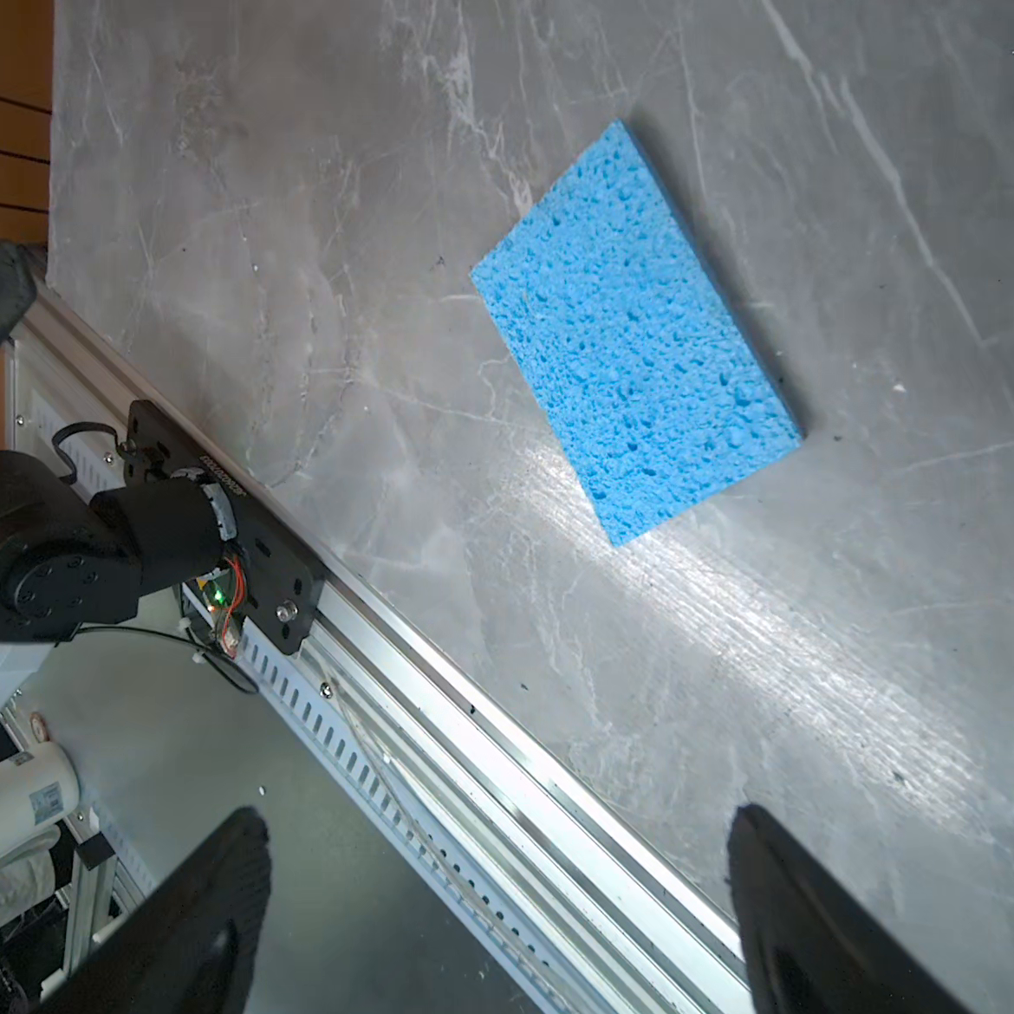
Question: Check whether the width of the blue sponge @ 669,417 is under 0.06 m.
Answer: No.

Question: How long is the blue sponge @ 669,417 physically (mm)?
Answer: 118 mm.

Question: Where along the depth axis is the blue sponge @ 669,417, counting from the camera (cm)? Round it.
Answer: 21 cm.

